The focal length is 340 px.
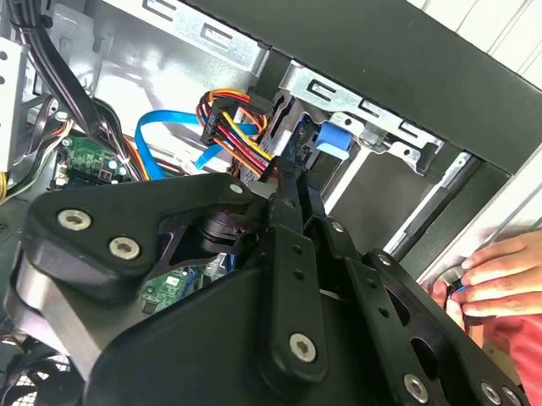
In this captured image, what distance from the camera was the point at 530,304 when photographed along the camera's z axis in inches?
14.30

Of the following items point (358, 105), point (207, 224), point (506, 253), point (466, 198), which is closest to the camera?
point (207, 224)

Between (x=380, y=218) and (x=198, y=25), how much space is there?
0.550 ft

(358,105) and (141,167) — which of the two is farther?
(141,167)

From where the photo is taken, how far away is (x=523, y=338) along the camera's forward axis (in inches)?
22.22

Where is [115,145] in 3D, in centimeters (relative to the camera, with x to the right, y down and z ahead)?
(-11.1, -4.1, 24.1)

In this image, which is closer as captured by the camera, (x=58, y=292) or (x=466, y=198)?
(x=58, y=292)

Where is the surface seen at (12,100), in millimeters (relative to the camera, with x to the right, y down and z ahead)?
(-108, -43, 140)

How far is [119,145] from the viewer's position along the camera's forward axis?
24.1 cm

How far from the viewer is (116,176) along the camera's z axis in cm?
31.1

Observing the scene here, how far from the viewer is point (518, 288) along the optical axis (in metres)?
0.36

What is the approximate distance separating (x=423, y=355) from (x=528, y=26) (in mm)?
333

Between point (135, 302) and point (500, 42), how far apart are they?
1.201ft

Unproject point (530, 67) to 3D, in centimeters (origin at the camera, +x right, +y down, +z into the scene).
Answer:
(24.4, -12.5, 31.0)

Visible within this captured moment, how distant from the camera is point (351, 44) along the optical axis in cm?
12.9

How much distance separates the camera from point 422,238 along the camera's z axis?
0.582 ft

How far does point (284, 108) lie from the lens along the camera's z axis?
20.2 cm

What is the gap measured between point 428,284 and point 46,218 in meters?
0.46

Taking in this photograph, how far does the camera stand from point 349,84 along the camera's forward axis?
0.446 ft

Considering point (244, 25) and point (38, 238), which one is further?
point (244, 25)

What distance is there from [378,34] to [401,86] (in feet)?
0.08

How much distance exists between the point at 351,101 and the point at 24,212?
33.3 centimetres

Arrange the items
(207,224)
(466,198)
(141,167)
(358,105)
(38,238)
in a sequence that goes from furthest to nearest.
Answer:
(141,167), (466,198), (358,105), (207,224), (38,238)
